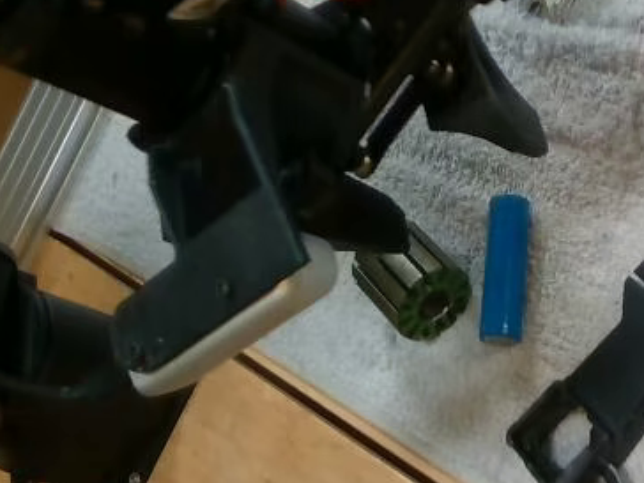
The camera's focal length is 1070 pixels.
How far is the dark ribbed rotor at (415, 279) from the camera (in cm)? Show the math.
Physical size ~ 3.9 cm
Edges: (381, 310), (446, 253)
Size in the image = sqrt((446 - 381)**2 + (310 - 253)**2) = 86 px
Depth = focal length * physical size / size in the image = 1070 * 3.9 / 86 = 48.5 cm
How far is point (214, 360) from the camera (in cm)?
33.8
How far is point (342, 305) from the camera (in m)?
0.538
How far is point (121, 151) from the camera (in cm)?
70.5
